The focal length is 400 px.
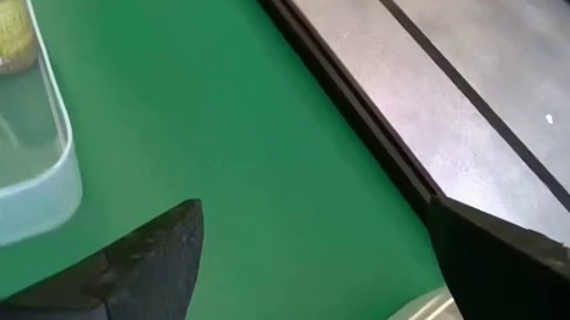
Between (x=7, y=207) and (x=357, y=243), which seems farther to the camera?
(x=357, y=243)

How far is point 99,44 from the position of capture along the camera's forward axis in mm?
304

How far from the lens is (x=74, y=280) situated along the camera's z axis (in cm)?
6.2

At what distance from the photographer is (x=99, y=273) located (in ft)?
0.211

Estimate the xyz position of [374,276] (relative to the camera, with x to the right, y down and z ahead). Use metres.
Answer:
(0.063, 0.083, 0.283)

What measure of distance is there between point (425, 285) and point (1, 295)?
0.272 m

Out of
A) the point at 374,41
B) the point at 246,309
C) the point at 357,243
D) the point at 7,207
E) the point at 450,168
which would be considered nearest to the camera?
the point at 7,207

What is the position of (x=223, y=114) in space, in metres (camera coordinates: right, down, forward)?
(-0.048, -0.035, 0.307)

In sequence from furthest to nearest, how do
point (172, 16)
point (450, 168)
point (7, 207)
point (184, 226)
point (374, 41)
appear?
1. point (374, 41)
2. point (450, 168)
3. point (172, 16)
4. point (7, 207)
5. point (184, 226)

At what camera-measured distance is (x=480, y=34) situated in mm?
1859

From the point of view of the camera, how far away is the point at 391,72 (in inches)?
62.45

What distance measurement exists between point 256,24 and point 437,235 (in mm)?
299

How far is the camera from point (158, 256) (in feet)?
0.249

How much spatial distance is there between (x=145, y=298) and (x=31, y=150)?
0.234 m

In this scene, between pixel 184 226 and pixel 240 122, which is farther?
pixel 240 122

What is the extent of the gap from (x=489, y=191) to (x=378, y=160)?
1305 mm

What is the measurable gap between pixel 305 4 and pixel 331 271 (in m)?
1.536

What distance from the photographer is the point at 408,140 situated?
1451 mm

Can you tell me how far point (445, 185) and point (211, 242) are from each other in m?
1.297

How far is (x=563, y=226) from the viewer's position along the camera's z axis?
1.466 metres

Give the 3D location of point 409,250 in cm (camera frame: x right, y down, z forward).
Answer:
(9.3, 6.7, 30.0)

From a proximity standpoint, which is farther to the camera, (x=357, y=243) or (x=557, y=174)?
(x=557, y=174)

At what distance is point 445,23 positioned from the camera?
182.7cm
